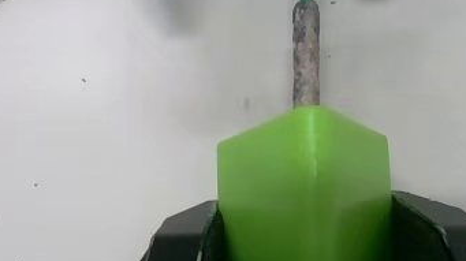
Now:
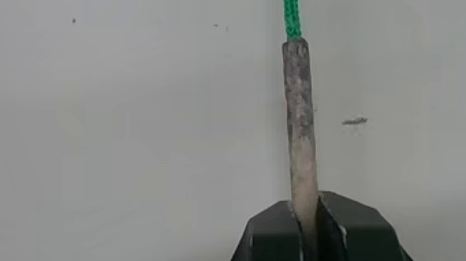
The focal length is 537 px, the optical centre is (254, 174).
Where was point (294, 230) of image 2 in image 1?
on the gripper
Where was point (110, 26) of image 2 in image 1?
out of view
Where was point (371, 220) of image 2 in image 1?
on the gripper
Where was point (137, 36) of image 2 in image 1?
out of view
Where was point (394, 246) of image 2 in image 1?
on the gripper
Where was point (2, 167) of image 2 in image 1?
out of view
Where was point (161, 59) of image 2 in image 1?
out of view
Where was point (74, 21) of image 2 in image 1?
out of view
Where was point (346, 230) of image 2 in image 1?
on the gripper
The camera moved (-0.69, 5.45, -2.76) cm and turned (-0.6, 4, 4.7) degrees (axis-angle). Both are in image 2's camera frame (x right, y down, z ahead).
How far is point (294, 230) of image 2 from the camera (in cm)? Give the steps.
In image 1: it moves with the camera, so can't triangulate
Depth by eye ≈ 8.1 cm
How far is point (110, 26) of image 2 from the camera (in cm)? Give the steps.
In image 1: out of view, so can't triangulate
Depth by eye ≈ 12.3 cm
